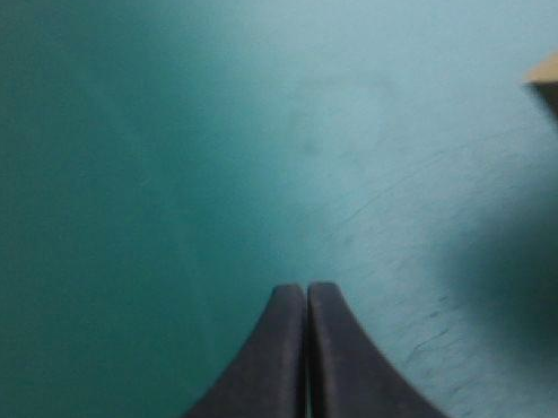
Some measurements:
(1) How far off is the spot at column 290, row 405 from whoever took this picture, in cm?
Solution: 7.6 cm
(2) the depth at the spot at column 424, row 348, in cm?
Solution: 39.1 cm
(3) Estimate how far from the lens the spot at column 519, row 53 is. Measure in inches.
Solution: 17.7 in
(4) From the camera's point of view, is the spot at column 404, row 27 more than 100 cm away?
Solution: no
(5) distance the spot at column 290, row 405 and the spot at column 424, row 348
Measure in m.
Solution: 0.337 m
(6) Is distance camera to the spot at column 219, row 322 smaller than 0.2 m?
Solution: no
